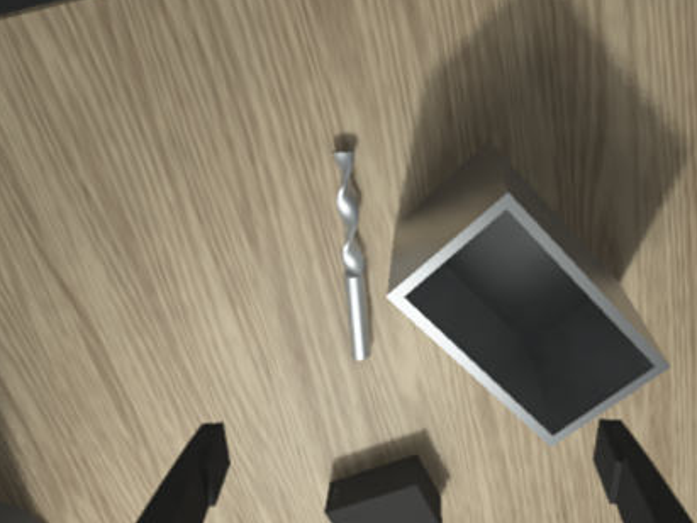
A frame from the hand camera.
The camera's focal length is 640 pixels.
How far does the bin at 519,299 sit from the box at 384,505? No need to be exact. -> 15 cm
How far from the camera would you say the bin at 519,299 is? No need to be exact. -> 34 cm
How far from point 326,157 is point 582,61? No need to be exact. -> 13 cm
the depth at point 278,143? No need to be exact. -> 32 cm
